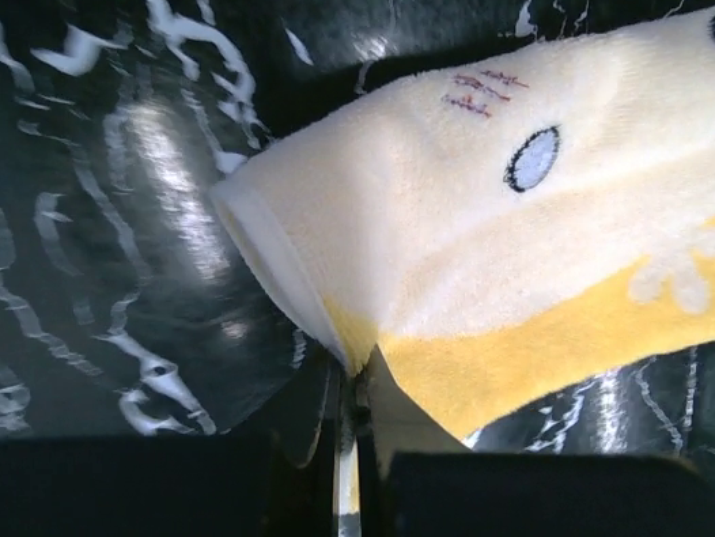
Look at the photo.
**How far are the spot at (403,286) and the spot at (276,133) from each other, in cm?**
6.2

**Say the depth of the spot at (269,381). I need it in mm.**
200

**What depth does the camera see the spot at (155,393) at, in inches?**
7.7

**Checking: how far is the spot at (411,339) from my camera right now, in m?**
0.150

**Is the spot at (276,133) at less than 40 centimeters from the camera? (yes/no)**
Yes

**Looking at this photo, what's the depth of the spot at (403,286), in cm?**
14.0

